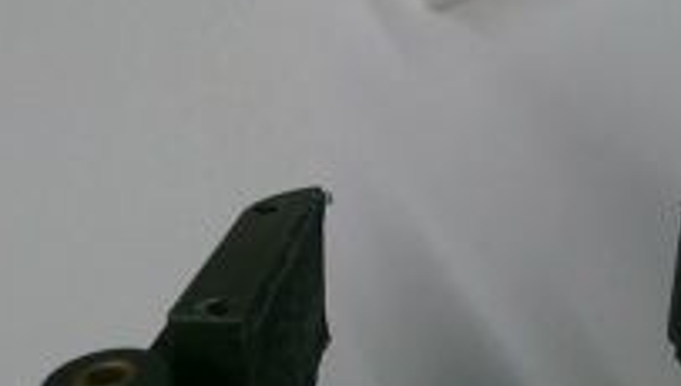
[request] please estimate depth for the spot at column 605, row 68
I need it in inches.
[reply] Approx. 5.8 inches
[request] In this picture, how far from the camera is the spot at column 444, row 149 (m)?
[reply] Approx. 0.151 meters
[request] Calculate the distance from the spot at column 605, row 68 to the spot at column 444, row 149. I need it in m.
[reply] Approx. 0.038 meters
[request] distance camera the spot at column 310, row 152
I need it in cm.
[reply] Approx. 15.9 centimeters
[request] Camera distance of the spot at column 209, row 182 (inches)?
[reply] Approx. 6.4 inches
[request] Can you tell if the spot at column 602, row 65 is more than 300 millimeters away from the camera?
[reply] No
